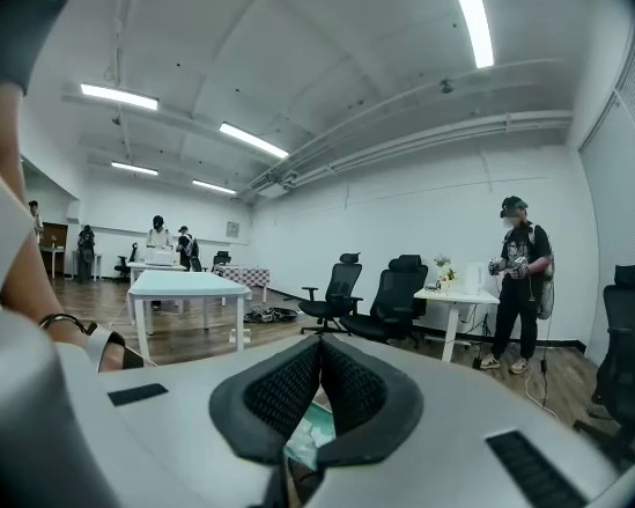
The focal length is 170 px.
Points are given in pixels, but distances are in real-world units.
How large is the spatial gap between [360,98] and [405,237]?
7.732ft

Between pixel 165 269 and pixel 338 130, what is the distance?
3625 millimetres

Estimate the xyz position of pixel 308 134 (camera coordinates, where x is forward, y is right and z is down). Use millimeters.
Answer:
(3065, -201, -2372)

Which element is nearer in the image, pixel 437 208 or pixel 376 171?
pixel 437 208

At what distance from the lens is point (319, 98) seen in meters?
2.243

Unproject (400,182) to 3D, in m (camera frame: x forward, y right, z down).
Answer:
(2.507, 1.334, -1.150)

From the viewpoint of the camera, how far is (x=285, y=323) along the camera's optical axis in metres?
2.500

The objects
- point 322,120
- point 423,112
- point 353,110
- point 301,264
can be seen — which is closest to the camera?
point 423,112

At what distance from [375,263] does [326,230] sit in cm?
126.1

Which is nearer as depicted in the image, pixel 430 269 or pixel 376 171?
pixel 430 269

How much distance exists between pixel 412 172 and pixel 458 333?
242.0 centimetres

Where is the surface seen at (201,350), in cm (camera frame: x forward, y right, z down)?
(147.0, -116.5, 97.0)

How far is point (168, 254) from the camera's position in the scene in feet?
7.250

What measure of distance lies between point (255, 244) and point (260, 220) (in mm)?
834

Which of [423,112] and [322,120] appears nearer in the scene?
[423,112]

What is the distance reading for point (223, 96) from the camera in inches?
80.45

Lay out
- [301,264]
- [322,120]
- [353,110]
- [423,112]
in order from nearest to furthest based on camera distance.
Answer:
[423,112], [353,110], [322,120], [301,264]

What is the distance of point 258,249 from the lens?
17.875 feet

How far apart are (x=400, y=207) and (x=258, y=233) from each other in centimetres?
445.1

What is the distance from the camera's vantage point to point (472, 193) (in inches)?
69.24

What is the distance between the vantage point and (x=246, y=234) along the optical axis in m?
5.822

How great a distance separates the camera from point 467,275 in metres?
1.084

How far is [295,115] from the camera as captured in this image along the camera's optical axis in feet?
8.474
